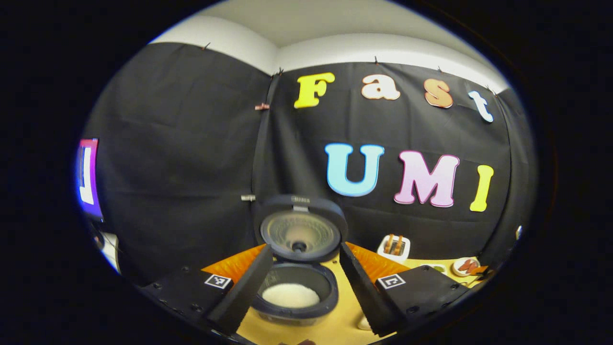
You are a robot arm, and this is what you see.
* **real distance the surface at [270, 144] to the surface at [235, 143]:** 26.6 centimeters
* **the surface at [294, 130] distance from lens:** 102.9 centimeters
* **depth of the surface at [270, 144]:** 109.2 centimeters
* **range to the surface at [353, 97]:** 81.8 centimeters
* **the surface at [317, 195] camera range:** 88.8 centimeters
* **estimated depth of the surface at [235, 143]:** 92.8 centimeters
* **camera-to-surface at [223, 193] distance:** 86.0 centimeters
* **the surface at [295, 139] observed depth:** 100.9 centimeters
